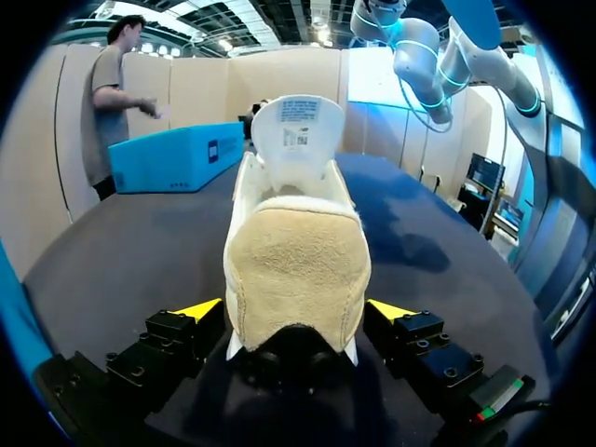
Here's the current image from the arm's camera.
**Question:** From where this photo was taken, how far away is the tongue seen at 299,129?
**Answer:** Around 154 millimeters

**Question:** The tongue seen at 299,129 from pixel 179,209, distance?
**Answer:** Around 275 millimeters

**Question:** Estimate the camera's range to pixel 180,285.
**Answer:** Around 172 millimeters

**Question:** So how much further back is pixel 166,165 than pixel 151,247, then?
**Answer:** Around 130 millimeters

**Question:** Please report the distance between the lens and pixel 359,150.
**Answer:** Around 2042 millimeters

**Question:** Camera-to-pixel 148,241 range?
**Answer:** Around 227 millimeters

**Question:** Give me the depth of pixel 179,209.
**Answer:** Around 316 millimeters

